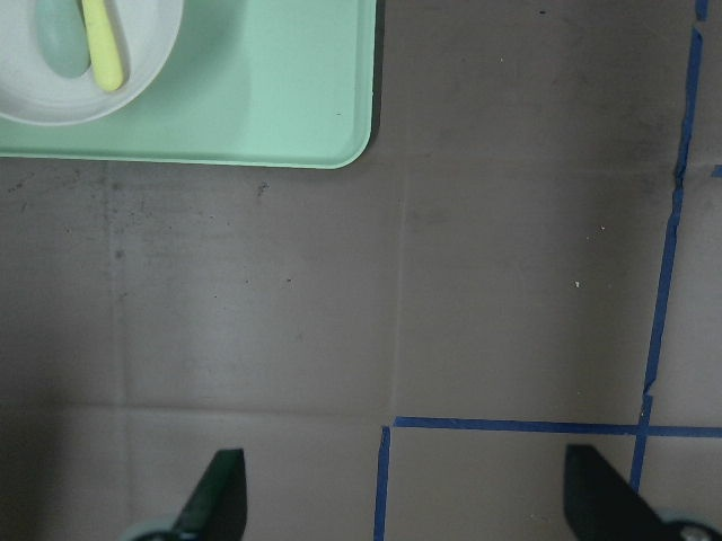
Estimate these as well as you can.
- pixel x=336, y=285 distance from viewpoint: 46.1 cm
- pixel x=86, y=35 distance from viewpoint: 42.3 cm
- pixel x=449, y=514 distance from viewpoint: 50.0 cm
- pixel x=247, y=194 distance from viewpoint: 44.7 cm
- pixel x=291, y=37 distance from viewpoint: 42.3 cm
- pixel x=243, y=162 distance from viewpoint: 43.5 cm
- pixel x=247, y=194 ↔ pixel x=336, y=285 distance: 11.0 cm
- direct distance pixel x=449, y=514–pixel x=19, y=302: 44.3 cm
